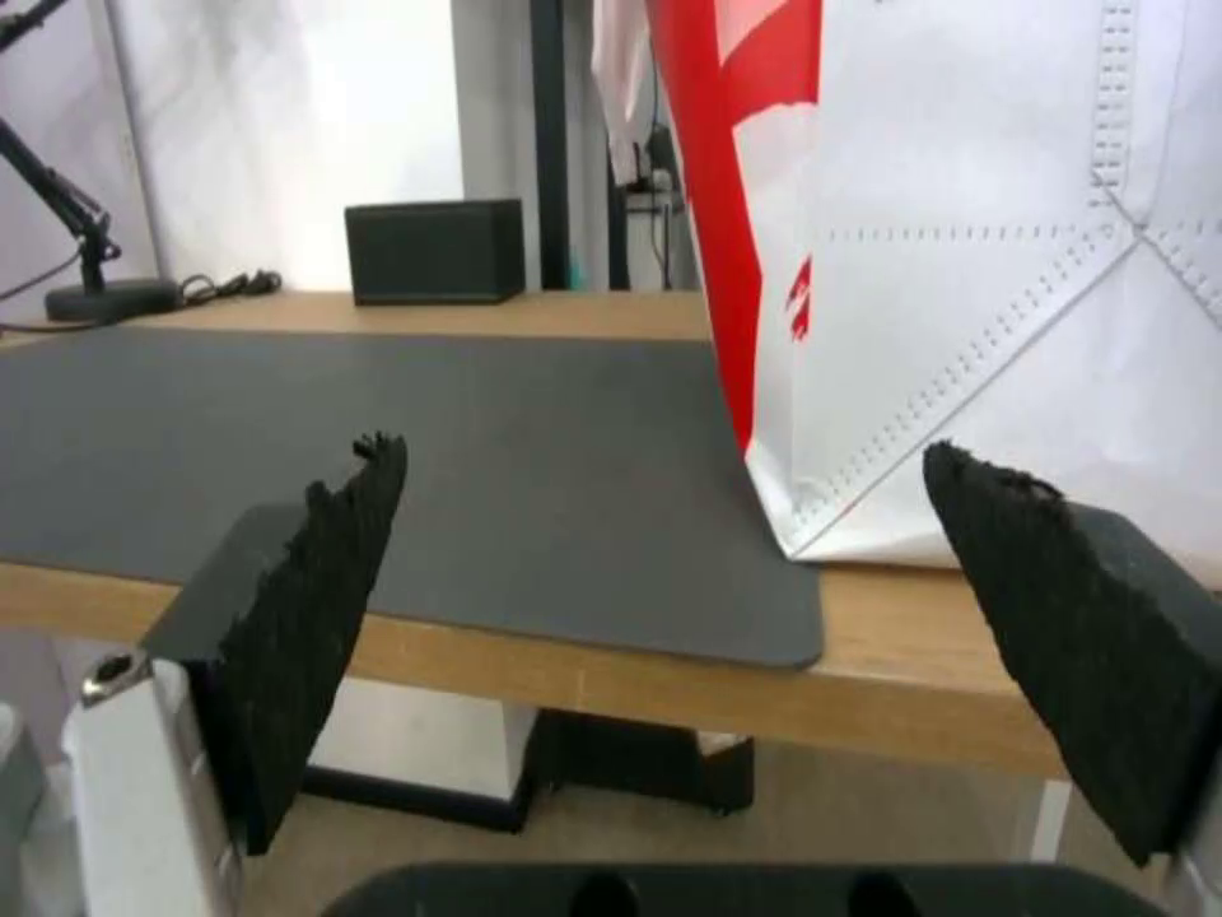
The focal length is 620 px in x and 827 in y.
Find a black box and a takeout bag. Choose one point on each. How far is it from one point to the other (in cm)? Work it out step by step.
Black box: at (447, 250), depth ≈ 77.5 cm
Takeout bag: at (956, 201), depth ≈ 21.0 cm
Gap across the image ≈ 35.2 cm
Depth gap = 77.5 − 21.0 = 56.5 cm
Distance = √(gap across the image² + depth gap²) = √(35.2² + 56.5²) = 66.6 cm
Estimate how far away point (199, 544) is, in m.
0.305
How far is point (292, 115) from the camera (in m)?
0.904
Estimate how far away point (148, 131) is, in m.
0.956
